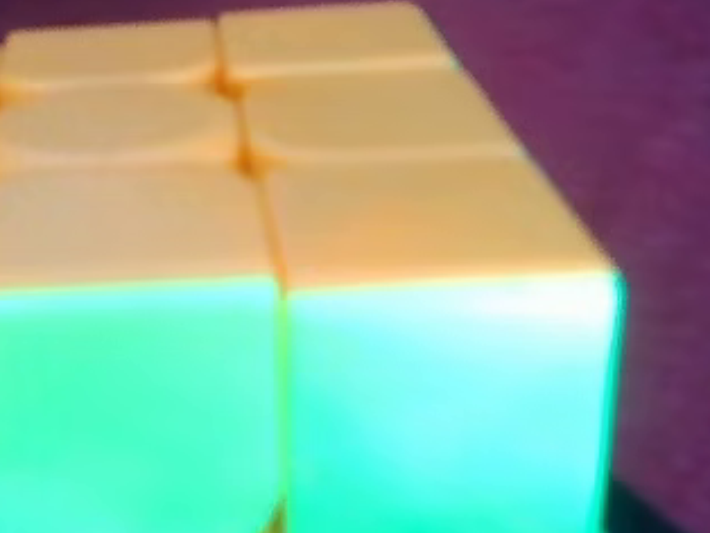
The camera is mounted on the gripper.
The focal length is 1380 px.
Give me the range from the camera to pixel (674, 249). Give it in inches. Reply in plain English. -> Pixel (674, 249) has a depth from the camera of 9.2 in.
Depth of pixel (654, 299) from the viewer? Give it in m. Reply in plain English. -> Seen from the camera, pixel (654, 299) lies at a depth of 0.236 m.
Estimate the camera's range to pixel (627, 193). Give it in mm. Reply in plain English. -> The distance from the camera to pixel (627, 193) is 231 mm.
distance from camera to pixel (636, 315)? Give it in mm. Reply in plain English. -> Measured from the camera, pixel (636, 315) is 237 mm away.
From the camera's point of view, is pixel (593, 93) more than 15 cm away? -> yep
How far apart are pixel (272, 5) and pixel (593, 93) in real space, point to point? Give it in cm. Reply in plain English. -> The distance from pixel (272, 5) to pixel (593, 93) is 5.4 cm.
